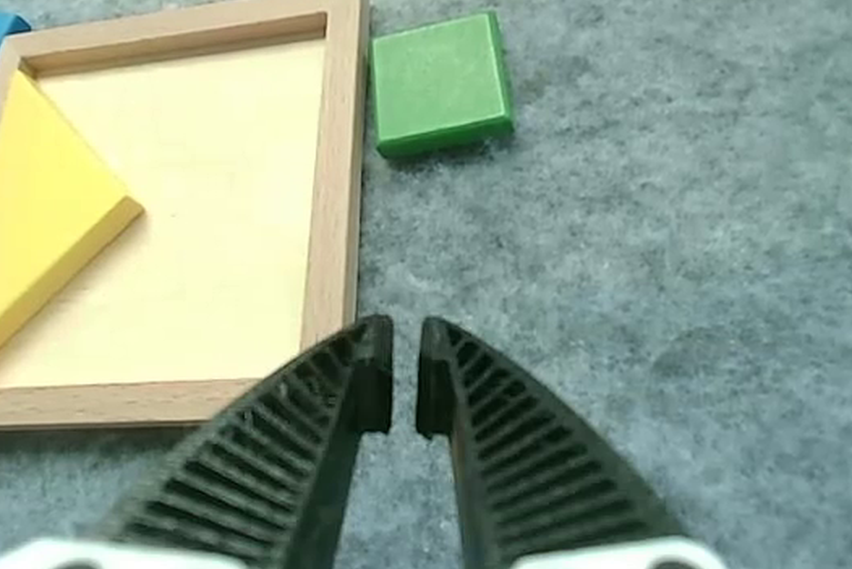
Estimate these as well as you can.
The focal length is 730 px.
Which side of the photo is the yellow triangle on, left or right?
(A) right
(B) left
(B) left
If a robot mixed up left and right and fetched what it thought was the left one of the yellow triangle and the green square in this image, which would it bring, the green square or the yellow triangle?
(A) the yellow triangle
(B) the green square
(B) the green square
Using screen coordinates where y increases downward, is the dy needed to move a cursor from the yellow triangle to the green square positive or negative?
(A) positive
(B) negative
(B) negative
